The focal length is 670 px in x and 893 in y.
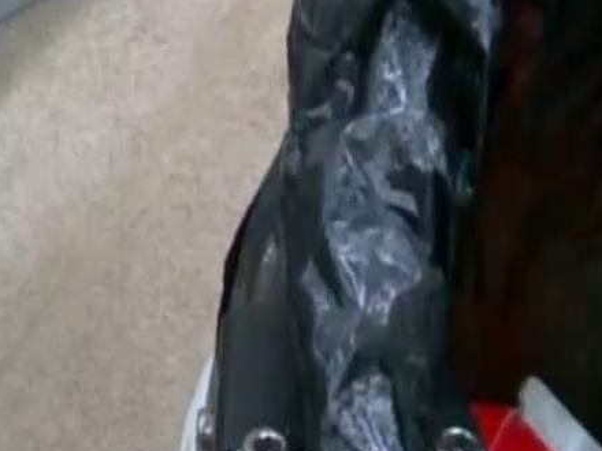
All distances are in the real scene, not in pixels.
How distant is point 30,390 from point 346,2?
39.6 cm

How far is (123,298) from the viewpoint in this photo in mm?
501

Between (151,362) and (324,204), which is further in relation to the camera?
(151,362)

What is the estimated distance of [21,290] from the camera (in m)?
0.49

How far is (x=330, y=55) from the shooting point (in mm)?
129

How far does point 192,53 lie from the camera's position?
0.64m

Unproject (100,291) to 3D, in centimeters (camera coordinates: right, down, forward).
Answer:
(-15.2, 3.8, 49.9)

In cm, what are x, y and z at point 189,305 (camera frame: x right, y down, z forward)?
(-8.6, 4.7, 51.0)

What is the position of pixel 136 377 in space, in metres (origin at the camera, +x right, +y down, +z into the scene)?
(-0.119, 0.083, 0.473)

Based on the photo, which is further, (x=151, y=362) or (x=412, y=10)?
(x=151, y=362)

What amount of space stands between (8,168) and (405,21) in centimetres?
47.8

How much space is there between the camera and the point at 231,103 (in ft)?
2.03

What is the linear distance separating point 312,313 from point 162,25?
580 millimetres

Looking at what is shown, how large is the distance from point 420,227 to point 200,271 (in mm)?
425

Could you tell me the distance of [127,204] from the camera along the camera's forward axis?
543 mm

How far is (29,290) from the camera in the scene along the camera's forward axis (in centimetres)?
48.7

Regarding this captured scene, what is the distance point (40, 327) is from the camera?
475 millimetres

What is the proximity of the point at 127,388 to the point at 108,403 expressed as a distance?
0.052 ft

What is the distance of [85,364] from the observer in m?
0.47
